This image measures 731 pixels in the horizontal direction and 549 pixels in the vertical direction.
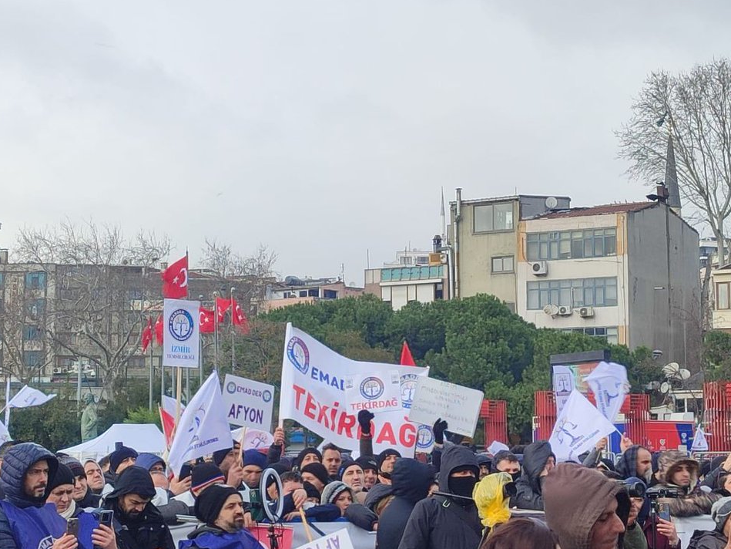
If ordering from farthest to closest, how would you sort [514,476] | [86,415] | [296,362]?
[86,415] > [296,362] > [514,476]

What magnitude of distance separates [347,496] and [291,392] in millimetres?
4446

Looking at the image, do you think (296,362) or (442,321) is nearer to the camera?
(296,362)

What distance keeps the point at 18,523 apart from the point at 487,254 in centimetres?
6606

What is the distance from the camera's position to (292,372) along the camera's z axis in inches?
541

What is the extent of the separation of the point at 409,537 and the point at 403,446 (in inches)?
276

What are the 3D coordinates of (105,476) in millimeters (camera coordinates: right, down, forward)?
(-2334, 1817, 11916)

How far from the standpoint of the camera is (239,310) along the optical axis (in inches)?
2107

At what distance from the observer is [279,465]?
38.1 feet

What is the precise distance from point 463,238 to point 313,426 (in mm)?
59618

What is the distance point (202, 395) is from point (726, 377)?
39.4 meters

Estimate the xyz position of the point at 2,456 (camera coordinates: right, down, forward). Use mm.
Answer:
(-1855, 927, 6776)

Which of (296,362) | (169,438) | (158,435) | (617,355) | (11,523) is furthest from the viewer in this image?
(617,355)

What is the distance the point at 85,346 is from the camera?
67.2 metres

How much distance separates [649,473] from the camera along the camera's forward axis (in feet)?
30.3

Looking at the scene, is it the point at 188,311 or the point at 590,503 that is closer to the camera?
the point at 590,503

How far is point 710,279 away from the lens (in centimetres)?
6674

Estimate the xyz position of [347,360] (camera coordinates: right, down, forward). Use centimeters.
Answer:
(-19, 92, 1418)

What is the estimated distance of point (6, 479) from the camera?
6370mm

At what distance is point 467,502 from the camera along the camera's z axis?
7133 millimetres

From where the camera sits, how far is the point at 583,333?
64364 millimetres

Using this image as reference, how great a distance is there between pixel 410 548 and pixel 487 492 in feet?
4.38

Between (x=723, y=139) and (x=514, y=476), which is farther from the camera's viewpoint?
(x=723, y=139)
